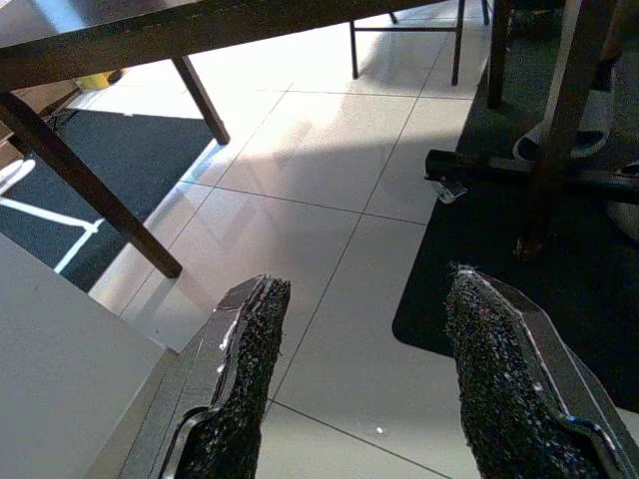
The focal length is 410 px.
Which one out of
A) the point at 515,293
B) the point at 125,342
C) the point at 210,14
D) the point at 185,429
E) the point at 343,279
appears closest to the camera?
the point at 185,429

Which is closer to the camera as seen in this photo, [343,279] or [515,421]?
[515,421]

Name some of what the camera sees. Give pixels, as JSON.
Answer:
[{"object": "tiled floor", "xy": [329, 170]}]

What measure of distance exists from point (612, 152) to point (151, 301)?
4.071 ft

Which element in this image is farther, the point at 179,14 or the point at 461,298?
the point at 179,14

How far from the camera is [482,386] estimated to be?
82 mm

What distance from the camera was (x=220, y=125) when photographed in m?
1.352

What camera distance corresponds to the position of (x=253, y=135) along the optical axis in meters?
1.389

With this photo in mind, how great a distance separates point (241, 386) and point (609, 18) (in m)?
0.629

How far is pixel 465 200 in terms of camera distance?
102.1cm

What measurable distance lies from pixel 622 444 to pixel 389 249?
0.941 meters

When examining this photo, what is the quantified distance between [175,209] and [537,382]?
130.3cm

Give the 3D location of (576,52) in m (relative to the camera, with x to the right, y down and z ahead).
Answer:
(0.327, -0.248, 0.526)

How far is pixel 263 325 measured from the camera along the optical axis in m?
0.088

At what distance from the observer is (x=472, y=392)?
8.6cm

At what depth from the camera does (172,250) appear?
3.813 feet

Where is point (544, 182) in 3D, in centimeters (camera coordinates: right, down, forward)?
(38.9, -10.6, 71.9)

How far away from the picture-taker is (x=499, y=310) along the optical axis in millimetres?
84
